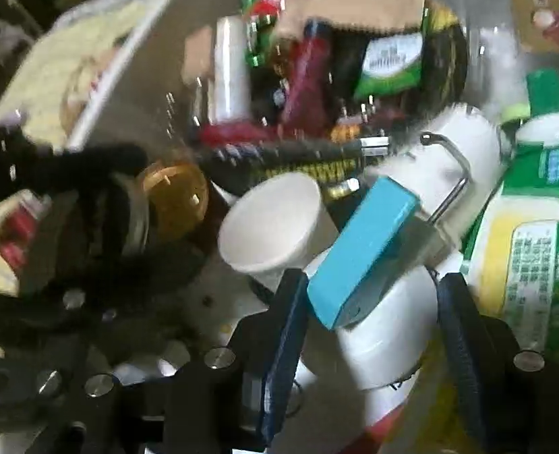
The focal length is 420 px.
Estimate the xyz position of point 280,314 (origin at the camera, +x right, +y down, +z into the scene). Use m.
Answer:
(0.000, 0.022, 0.106)

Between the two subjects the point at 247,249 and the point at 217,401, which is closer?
the point at 217,401

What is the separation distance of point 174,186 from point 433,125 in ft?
0.414

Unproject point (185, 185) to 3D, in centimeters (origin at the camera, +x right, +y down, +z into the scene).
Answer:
(-4.7, -1.9, 20.3)

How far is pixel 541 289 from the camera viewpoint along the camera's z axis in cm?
10.7

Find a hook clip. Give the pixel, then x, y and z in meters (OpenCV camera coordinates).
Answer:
[366,258], at (0.023, 0.009, 0.109)

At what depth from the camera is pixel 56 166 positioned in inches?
6.22

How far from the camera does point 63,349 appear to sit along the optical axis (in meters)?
0.108

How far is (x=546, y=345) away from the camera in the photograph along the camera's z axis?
0.097 m

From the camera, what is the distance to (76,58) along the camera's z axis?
1.549 ft

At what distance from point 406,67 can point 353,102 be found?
29 mm

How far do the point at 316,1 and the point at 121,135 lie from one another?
127mm

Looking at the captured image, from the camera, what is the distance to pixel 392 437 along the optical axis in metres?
0.097

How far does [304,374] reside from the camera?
0.438ft

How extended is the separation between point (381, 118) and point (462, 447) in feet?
0.441

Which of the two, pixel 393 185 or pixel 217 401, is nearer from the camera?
pixel 217 401

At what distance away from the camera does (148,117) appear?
9.06 inches

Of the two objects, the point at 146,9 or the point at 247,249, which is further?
the point at 146,9
